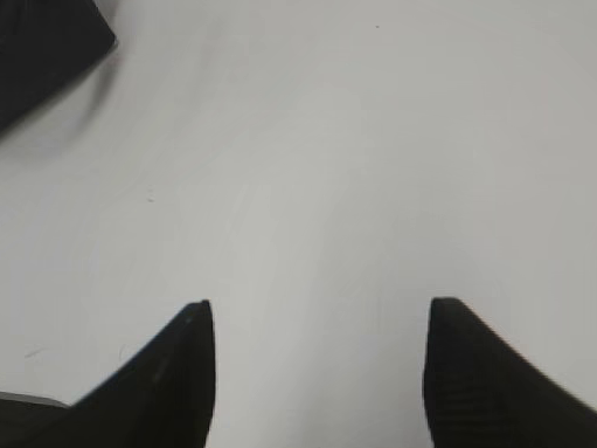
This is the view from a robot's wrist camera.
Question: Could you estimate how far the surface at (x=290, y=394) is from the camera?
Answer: 33.1 centimeters from the camera.

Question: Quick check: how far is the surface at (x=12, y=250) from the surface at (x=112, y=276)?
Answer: ~7.2 centimeters

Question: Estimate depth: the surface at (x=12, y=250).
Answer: 39.1 centimeters, roughly.

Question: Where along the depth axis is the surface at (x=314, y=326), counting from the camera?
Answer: Close to 35.4 centimeters.

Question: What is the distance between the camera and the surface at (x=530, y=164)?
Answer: The camera is 42.1 centimeters from the surface at (x=530, y=164).

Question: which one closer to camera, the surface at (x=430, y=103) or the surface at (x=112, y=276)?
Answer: The surface at (x=112, y=276) is in front.

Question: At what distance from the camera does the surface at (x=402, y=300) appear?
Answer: That's 36.2 centimeters.

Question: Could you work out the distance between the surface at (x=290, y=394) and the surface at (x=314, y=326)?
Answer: Close to 4.4 centimeters.

